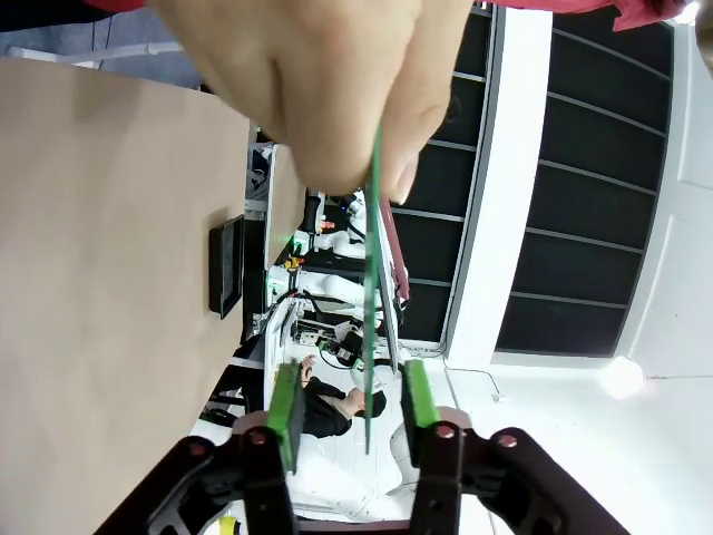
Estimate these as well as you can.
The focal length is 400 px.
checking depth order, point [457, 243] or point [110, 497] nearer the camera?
point [110, 497]
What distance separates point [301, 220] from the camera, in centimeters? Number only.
284
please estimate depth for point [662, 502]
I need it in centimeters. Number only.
281
